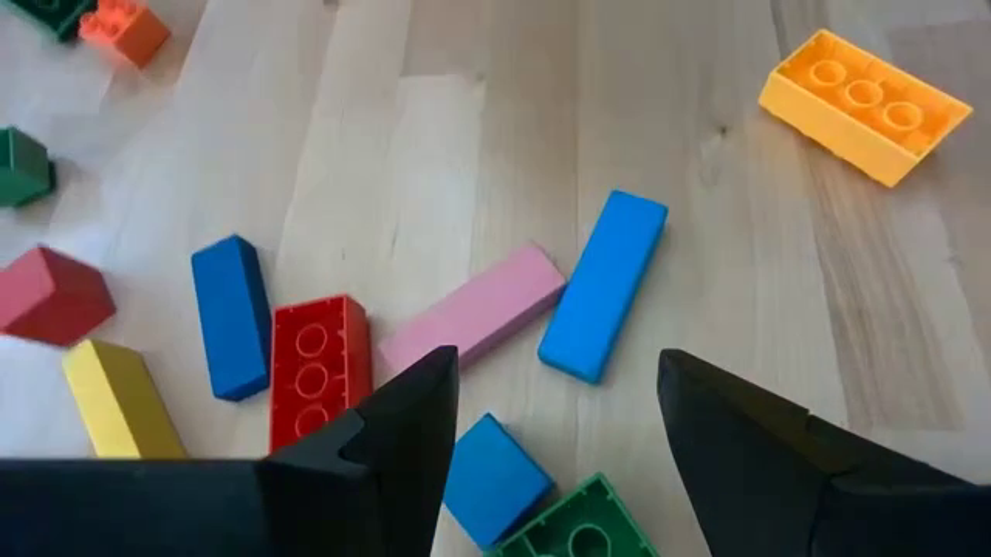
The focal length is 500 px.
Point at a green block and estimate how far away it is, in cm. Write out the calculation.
Position in the image: (25, 167)
Edges: (27, 135), (27, 201)
Size in pixels = 201 - 135 = 66 px
True size ≈ 3.7 cm
Depth = focal length · true size / size in pixels = 500 · 3.7 / 66 = 28.0 cm
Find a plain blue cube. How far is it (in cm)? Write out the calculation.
Position in the image: (500, 481)
Edges: (453, 514), (523, 449)
Size in pixels = √((523 - 453)² + (514 - 449)²) = 96 px
True size ≈ 3.0 cm
Depth = focal length · true size / size in pixels = 500 · 3.0 / 96 = 15.6 cm
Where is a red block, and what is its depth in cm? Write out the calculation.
Position in the image: (56, 302)
Edges: (46, 343), (65, 255)
Size in pixels = √((65 - 46)² + (343 - 255)²) = 90 px
True size ≈ 4.1 cm
Depth = focal length · true size / size in pixels = 500 · 4.1 / 90 = 22.8 cm
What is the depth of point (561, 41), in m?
0.257
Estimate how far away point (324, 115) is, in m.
0.264
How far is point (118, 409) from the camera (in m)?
0.192
